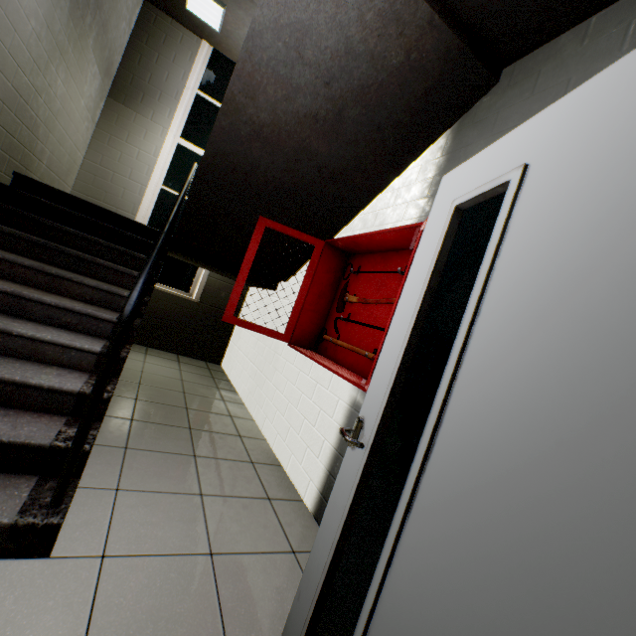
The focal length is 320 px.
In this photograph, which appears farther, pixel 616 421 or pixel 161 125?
pixel 161 125

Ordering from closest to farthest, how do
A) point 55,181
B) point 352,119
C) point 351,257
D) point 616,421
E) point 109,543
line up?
point 616,421 → point 109,543 → point 352,119 → point 351,257 → point 55,181

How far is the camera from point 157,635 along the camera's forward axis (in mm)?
1220

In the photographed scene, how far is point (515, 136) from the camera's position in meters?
0.95

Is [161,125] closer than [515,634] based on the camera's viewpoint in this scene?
No

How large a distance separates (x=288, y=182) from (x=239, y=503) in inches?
105

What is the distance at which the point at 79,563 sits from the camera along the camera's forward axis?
138 centimetres

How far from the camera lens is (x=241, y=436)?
10.6 ft

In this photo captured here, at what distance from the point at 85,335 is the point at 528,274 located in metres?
2.65

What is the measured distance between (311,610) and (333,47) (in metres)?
2.88

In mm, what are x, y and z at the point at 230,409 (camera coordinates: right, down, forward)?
(-1074, 1122, 3883)

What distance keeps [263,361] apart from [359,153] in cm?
270

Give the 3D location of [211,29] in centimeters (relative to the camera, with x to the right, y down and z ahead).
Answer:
(-166, -449, 494)

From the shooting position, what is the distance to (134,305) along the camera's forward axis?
147 cm

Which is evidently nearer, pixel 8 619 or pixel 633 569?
pixel 633 569

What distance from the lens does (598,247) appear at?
588mm

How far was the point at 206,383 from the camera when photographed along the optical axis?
4.61 m

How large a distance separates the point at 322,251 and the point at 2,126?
2.92 meters

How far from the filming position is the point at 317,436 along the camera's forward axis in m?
2.60

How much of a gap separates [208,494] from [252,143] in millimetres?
2692

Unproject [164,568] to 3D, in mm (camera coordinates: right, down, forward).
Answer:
(-726, 1186, 1503)

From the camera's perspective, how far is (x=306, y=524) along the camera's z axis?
7.26ft

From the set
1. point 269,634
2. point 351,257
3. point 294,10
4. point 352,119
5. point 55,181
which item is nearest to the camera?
point 269,634
